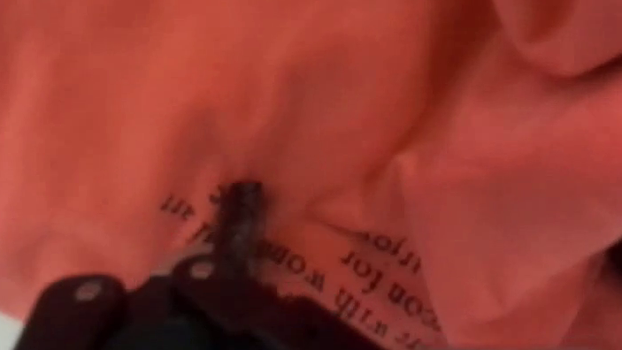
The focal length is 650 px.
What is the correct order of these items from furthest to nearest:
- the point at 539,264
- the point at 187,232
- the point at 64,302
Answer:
the point at 187,232, the point at 539,264, the point at 64,302

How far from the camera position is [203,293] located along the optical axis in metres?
0.111

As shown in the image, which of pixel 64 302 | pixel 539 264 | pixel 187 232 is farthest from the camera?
pixel 187 232

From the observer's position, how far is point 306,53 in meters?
0.145

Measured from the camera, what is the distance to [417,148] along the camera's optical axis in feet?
0.468

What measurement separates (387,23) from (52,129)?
0.272 feet

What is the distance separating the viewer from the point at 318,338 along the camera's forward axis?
0.304 ft

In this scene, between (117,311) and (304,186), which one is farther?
(304,186)

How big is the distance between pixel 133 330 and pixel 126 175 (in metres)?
0.051

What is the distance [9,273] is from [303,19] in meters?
0.094

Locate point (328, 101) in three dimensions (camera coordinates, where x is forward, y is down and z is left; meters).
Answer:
(0.146, -0.017, -0.004)

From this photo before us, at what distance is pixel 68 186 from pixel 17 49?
35 mm

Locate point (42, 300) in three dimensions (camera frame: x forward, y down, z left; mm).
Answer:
(108, 20, 44)

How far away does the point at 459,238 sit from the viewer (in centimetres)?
13.8

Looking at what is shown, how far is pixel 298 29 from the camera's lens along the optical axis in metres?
0.145

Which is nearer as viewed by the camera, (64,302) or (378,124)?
(64,302)

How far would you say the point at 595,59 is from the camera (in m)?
0.124

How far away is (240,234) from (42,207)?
0.054 meters

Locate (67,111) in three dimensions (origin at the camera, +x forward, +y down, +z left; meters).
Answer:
(0.154, -0.015, 0.058)

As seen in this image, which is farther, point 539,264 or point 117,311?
point 539,264

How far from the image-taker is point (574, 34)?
12.2 centimetres

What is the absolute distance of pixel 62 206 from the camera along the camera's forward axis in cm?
15.4

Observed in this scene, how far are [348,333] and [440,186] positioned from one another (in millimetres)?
53
